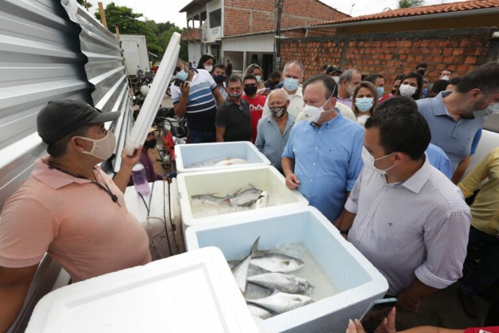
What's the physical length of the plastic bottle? 0.6 ft
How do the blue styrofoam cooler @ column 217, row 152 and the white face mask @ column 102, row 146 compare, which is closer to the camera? the white face mask
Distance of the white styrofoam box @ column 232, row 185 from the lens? 5.2 ft
